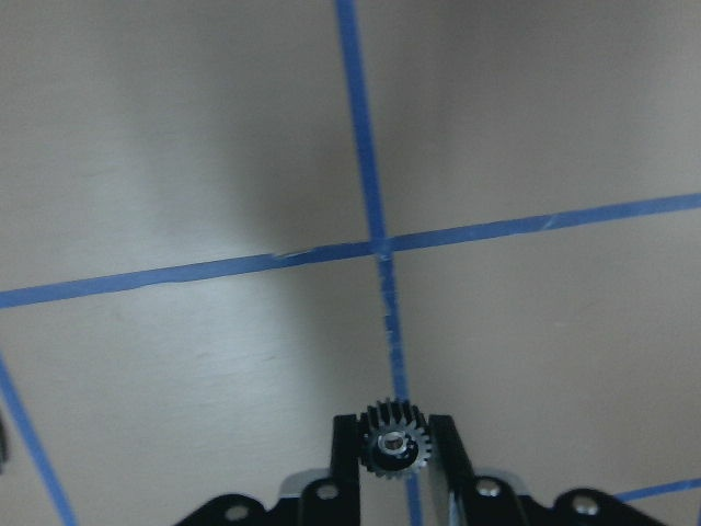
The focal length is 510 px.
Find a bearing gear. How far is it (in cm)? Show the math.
Pixel: (395, 449)
Opposite edges: (362, 439), (429, 437)
Span in the image = sqrt((429 - 362)**2 + (439 - 437)**2) = 67 px
Real span ~ 1.9 cm
Distance = focal length * real span / span in the image = 510 * 1.9 / 67 = 14.5 cm
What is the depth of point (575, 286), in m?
0.33
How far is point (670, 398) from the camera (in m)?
0.37
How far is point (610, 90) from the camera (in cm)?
28.4
